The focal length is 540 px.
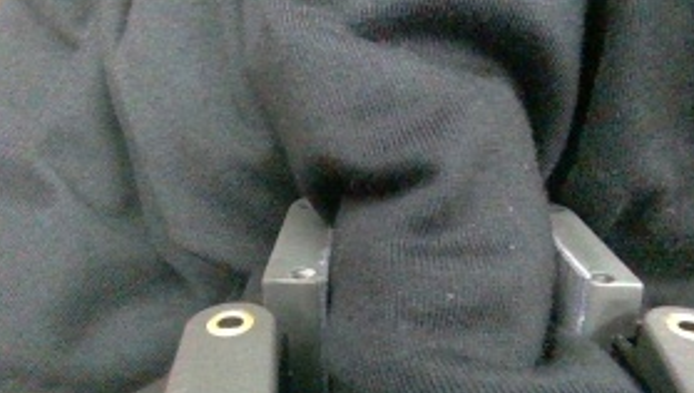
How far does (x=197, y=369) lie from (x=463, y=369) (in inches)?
1.24

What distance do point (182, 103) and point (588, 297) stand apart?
0.282 feet

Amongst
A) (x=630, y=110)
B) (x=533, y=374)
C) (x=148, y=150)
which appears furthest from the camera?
(x=148, y=150)

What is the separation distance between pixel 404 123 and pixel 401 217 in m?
0.013

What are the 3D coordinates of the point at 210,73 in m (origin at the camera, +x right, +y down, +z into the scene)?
(-0.028, -0.026, 0.115)

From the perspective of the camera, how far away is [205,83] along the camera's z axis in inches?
4.50

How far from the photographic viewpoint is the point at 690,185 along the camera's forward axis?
94 mm

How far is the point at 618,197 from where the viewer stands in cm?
9.5

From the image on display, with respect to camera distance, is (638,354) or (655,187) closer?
(638,354)

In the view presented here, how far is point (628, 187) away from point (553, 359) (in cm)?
4.0

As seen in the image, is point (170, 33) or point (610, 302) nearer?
point (610, 302)

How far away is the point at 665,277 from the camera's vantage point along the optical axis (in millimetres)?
107

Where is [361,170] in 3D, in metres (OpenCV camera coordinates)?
(0.002, -0.004, 0.077)

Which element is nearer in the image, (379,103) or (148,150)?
(379,103)

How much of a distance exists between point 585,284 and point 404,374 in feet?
0.096

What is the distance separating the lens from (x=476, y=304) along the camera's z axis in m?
0.069

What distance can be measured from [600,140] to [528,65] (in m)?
0.025

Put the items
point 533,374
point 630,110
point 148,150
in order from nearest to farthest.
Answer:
point 533,374
point 630,110
point 148,150

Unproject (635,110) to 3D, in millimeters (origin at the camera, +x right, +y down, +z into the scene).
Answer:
(50, -15, 90)

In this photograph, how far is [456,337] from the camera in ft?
0.224

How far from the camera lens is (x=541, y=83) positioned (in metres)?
0.082

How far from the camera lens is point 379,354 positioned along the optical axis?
6.9 centimetres

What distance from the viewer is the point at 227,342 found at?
0.225 feet
